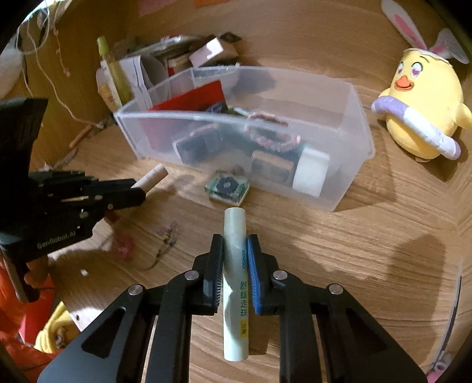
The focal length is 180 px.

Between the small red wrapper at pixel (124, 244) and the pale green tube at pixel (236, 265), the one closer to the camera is the pale green tube.
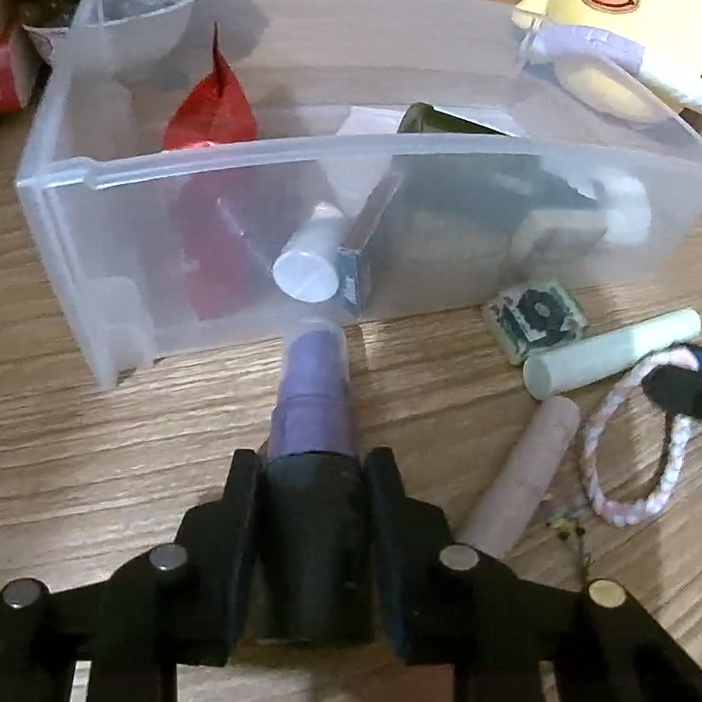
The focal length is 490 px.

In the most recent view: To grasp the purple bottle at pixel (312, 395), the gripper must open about 2.2cm.
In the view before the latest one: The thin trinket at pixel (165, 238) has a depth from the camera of 15.3cm.
